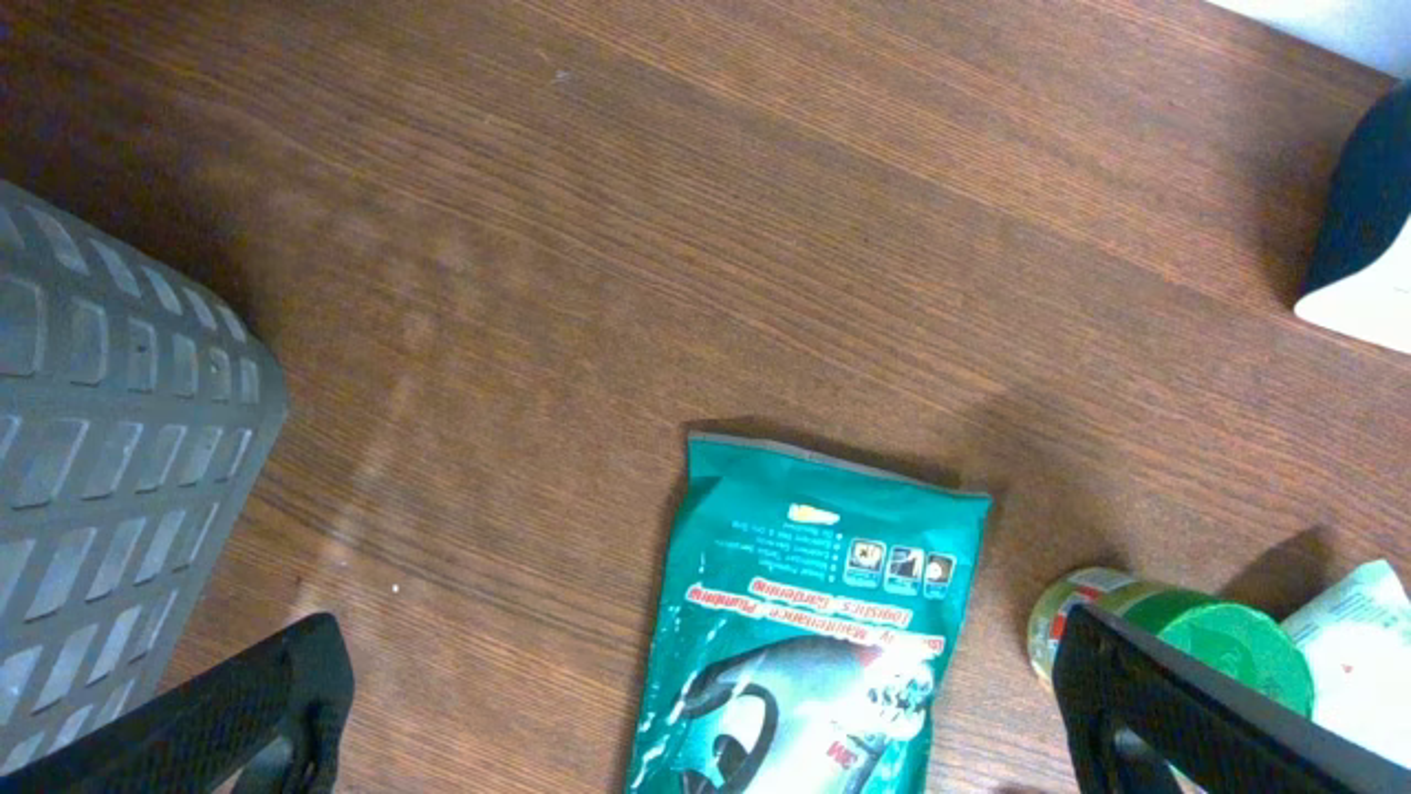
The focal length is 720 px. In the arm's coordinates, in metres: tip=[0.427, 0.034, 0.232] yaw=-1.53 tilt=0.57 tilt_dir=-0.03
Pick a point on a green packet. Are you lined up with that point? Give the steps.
Green packet: at (825, 548)
Where the gripper would land: (681, 530)
Error right in the picture ≈ 0.063 m
Error up in the picture ≈ -0.007 m
Picture right, in the arm's axes = (cos(yaw), sin(yaw)) = (cos(-1.53), sin(-1.53)) = (0.041, -0.999)
Picture up, in the arm's axes = (-sin(yaw), cos(yaw)) = (0.999, 0.041)
Move = error right * picture right + error up * picture up = 0.063 * (0.041, -0.999) + (-0.007) * (0.999, 0.041) = (-0.004, -0.063) m
Target = tip + move = (0.427, 0.034) + (-0.004, -0.063) = (0.423, -0.029) m
Length of the move = sqrt((-0.004)^2 + (-0.063)^2) = 0.063 m
Lined up (within 0.02 m)? 0.063 >= 0.02, so no
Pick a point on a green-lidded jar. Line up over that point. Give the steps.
Green-lidded jar: at (1207, 627)
Where the gripper would land: (681, 530)
Error right in the picture ≈ 0.191 m
Error up in the picture ≈ -0.030 m
Picture right, in the arm's axes = (cos(yaw), sin(yaw)) = (cos(-1.53), sin(-1.53)) = (0.041, -0.999)
Picture up, in the arm's axes = (-sin(yaw), cos(yaw)) = (0.999, 0.041)
Move = error right * picture right + error up * picture up = 0.191 * (0.041, -0.999) + (-0.030) * (0.999, 0.041) = (-0.022, -0.192) m
Target = tip + move = (0.427, 0.034) + (-0.022, -0.192) = (0.405, -0.158) m
Length of the move = sqrt((-0.022)^2 + (-0.192)^2) = 0.193 m
Lined up before moving (within 0.02 m)? 0.193 >= 0.02, so no
